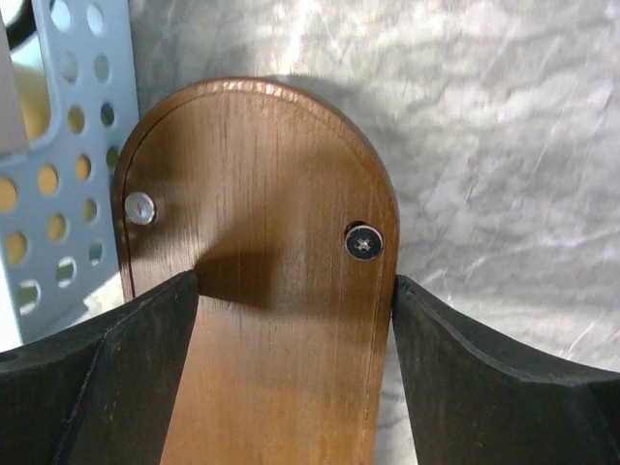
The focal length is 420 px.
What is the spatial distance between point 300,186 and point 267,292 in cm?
4.0

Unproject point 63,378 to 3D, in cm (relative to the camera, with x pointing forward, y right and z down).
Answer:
(6.9, -4.1, 2.4)

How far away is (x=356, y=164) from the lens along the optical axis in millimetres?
127

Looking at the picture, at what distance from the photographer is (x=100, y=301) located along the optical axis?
201mm

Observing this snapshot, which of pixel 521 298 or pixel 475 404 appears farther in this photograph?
pixel 521 298

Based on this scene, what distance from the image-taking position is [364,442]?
0.162 metres

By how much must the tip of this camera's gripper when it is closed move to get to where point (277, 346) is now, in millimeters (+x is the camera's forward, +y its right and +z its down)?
(5, -5, 24)

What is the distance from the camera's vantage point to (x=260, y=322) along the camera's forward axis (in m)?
0.152

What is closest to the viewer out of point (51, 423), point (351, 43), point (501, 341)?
point (51, 423)

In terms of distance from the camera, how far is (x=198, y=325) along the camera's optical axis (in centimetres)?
15.8

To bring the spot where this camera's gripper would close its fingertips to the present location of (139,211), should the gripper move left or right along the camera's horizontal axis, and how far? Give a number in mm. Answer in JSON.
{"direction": "left", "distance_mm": 53}

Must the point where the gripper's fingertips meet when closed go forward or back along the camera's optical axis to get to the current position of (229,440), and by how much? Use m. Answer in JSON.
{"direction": "forward", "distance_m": 0.025}

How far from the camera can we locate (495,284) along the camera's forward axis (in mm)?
156

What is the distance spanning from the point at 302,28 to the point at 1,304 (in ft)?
0.388

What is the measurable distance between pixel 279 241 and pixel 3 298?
0.076 m

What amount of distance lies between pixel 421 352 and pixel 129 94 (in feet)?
0.434

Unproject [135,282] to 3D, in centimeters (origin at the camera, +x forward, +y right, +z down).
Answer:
(15.8, -6.6, 1.9)

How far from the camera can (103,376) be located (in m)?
0.082

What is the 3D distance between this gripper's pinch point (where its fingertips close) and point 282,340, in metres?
0.022

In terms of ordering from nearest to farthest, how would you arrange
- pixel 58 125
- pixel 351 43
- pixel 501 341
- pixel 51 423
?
pixel 51 423 → pixel 501 341 → pixel 58 125 → pixel 351 43

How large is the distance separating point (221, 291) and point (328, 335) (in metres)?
0.042

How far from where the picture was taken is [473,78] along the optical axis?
0.439 feet

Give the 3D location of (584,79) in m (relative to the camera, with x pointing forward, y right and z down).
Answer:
(0.127, 0.084, -0.047)

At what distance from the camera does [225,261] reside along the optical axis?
0.483 ft

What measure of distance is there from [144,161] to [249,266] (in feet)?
0.165

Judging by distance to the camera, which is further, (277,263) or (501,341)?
(277,263)

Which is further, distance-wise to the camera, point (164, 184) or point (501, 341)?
point (164, 184)
